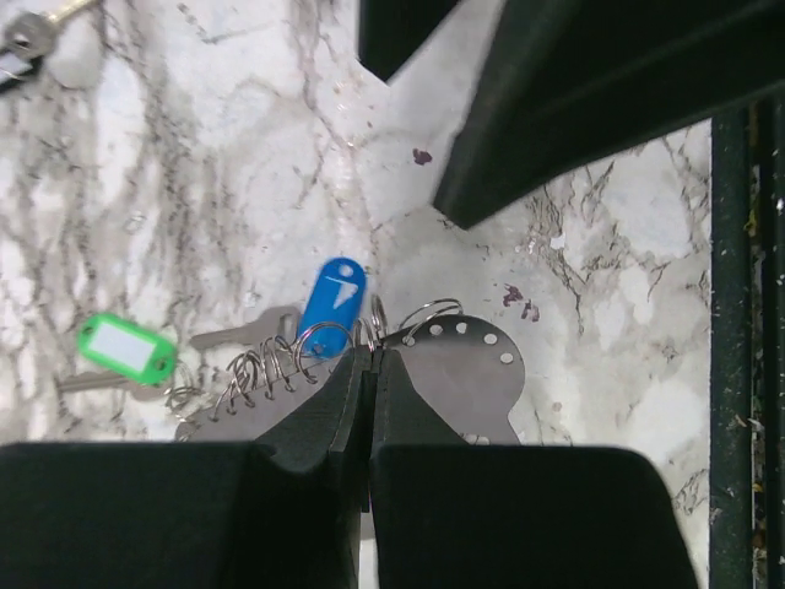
Prompt: For a person standing opposite the camera and facing it, which side of the green tag seen at 111,340 is the key seen at 279,319 on from their point of view, left or right?
(A) left (B) right
Response: A

Prompt: A curtain drawn sideways across the camera's view hides the green tag seen at 111,340 sooner than the key seen at 279,319. Was it drawn from the left or right?
(A) right (B) left
Response: B

